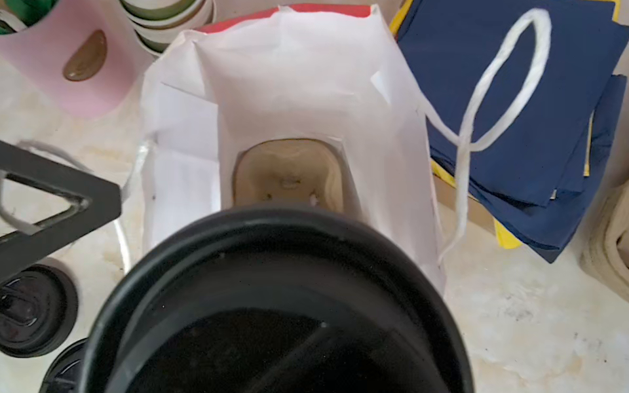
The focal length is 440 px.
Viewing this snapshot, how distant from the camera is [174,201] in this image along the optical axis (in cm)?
24.1

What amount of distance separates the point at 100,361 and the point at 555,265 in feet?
1.583

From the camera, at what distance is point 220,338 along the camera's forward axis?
8.1 centimetres

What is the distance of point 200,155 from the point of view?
10.30 inches

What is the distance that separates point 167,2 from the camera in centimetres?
35.9

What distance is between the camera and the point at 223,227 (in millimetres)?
89

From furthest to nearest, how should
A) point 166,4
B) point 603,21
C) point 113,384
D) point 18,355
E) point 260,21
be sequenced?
1. point 603,21
2. point 18,355
3. point 166,4
4. point 260,21
5. point 113,384

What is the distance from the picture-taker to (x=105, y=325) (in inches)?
3.46

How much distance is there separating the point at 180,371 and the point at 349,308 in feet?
0.110

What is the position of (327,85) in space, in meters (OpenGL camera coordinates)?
(0.008, 0.080, -0.340)

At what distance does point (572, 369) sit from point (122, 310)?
1.579 feet

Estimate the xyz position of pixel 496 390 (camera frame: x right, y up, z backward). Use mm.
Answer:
(174, -175, -444)

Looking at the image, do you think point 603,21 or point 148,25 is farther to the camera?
point 603,21

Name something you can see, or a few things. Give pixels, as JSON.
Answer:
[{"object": "brown cup carrier", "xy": [287, 175]}]

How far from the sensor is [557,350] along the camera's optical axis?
0.455 meters

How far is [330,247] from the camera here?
93 mm

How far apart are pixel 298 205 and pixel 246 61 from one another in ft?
0.749

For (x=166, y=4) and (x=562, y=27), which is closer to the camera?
(x=166, y=4)
